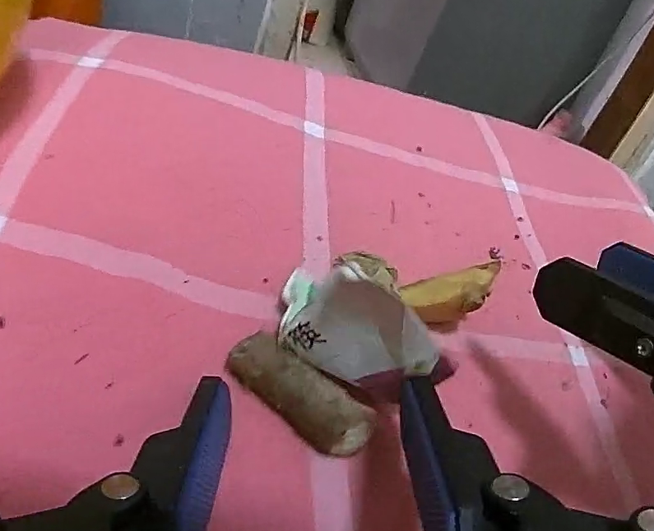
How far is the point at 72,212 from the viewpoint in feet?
0.462

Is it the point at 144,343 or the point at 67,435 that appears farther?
the point at 144,343

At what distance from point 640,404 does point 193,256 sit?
178 millimetres

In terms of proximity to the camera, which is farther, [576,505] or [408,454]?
[576,505]

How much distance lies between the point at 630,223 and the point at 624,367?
0.108 meters

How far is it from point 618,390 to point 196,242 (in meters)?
0.167

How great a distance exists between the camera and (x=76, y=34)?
0.691 ft

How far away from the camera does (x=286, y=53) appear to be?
2.105ft

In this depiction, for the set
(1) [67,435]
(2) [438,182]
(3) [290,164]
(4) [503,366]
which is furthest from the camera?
(2) [438,182]

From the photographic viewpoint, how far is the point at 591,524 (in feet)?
0.223

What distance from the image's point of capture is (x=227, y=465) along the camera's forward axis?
11.1 cm

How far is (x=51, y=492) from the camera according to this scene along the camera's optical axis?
0.293 ft

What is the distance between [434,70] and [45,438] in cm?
112.7

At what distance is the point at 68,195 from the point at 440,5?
1019 millimetres

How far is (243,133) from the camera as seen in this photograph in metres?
0.201

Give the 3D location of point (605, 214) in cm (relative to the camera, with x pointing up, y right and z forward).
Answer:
(2.8, 15.7, 25.3)

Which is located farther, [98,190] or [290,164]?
[290,164]

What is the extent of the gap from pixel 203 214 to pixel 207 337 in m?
0.048

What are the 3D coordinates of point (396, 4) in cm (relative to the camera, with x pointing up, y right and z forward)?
(64.9, 17.6, 112.9)

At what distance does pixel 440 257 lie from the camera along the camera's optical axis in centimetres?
19.4

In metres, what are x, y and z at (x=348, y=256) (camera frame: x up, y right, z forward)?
(0.003, 0.007, 0.171)

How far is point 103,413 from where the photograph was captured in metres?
0.108

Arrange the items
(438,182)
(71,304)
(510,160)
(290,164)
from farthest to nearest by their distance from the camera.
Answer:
1. (510,160)
2. (438,182)
3. (290,164)
4. (71,304)
